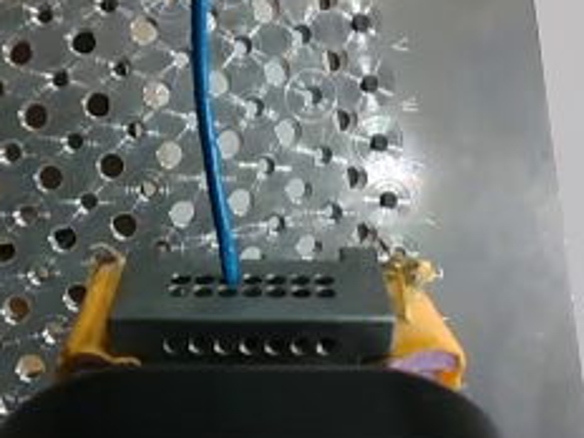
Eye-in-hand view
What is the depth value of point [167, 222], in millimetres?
247 mm.
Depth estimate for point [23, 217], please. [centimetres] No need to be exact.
24 cm.
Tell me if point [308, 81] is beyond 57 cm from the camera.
Nope.
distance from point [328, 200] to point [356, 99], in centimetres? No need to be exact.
3 cm.
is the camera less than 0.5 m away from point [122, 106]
Yep.
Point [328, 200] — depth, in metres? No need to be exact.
0.26 m.
